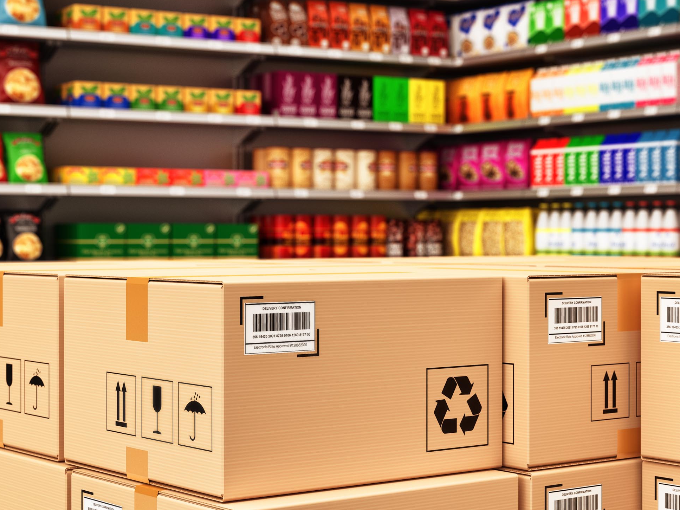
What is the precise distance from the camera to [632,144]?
4.58m

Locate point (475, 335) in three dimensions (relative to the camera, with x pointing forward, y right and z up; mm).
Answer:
(1225, 171, -102)

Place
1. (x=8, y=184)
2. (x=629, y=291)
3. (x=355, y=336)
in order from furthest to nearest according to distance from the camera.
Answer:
(x=8, y=184), (x=629, y=291), (x=355, y=336)

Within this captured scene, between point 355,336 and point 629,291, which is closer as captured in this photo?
point 355,336

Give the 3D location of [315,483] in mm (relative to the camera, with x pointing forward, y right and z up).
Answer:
(1072, -27, -251)

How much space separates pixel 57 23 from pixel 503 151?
7.82 feet

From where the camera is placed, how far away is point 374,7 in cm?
527

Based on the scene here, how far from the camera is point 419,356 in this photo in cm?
117

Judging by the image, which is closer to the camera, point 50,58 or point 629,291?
point 629,291

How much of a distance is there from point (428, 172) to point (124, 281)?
4420mm

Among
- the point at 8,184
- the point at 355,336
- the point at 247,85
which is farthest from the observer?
the point at 247,85

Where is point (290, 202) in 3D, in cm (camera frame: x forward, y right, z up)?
(548, -28, 29)

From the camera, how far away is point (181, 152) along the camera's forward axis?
5135 millimetres

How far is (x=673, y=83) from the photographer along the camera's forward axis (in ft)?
14.4

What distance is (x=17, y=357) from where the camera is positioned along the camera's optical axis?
139cm

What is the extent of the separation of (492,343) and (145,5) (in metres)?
4.21

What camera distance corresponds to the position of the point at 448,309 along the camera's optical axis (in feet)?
3.94

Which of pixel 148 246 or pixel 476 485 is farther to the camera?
pixel 148 246

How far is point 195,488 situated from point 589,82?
4.14 meters

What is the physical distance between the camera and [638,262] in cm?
173

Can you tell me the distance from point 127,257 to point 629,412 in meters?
3.42

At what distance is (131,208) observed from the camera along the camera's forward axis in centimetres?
498

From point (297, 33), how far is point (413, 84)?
28.7 inches
